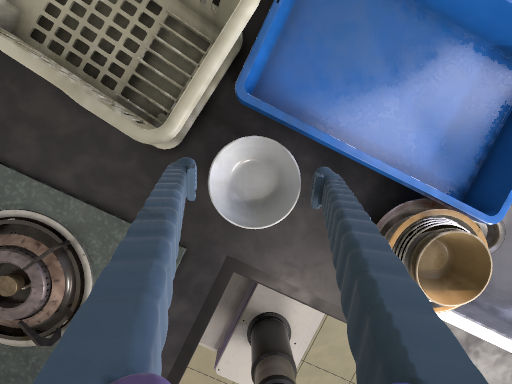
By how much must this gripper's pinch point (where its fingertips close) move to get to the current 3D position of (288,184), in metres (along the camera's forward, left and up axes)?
(0.025, -0.046, -0.003)

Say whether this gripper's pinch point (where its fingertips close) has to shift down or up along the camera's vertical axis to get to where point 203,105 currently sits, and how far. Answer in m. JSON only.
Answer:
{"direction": "up", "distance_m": 0.129}

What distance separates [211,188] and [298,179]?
0.11 meters

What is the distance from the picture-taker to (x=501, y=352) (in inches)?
18.33

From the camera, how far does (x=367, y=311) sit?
0.08 m

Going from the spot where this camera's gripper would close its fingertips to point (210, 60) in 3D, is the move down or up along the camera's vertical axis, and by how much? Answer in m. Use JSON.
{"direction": "up", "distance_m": 0.139}

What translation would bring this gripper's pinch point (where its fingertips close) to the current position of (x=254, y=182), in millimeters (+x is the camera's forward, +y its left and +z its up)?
(44, 1, 0)

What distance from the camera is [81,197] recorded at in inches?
16.48

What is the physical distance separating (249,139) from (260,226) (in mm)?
113

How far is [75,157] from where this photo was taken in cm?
41.3

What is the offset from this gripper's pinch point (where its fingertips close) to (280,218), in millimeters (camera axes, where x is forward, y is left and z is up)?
(8, -33, -48)

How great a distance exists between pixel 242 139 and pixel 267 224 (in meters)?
0.11

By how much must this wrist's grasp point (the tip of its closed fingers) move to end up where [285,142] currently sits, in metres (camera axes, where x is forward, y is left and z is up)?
(0.118, -0.054, 0.074)

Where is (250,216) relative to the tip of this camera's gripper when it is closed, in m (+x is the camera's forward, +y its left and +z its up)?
(0.027, 0.006, -0.048)

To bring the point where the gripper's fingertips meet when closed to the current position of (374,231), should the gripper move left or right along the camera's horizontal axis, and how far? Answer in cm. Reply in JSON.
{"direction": "right", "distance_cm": 6.9}

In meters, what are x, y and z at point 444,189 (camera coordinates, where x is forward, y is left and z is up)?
(0.433, -0.342, 0.005)

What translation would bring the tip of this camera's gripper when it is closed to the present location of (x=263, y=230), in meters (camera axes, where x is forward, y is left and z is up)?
(0.130, -0.015, -0.083)

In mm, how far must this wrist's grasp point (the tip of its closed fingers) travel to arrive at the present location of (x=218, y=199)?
55

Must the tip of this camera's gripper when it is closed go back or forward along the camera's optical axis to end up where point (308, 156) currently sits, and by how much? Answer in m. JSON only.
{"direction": "forward", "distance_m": 0.121}

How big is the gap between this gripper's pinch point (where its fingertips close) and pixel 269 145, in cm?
5.2
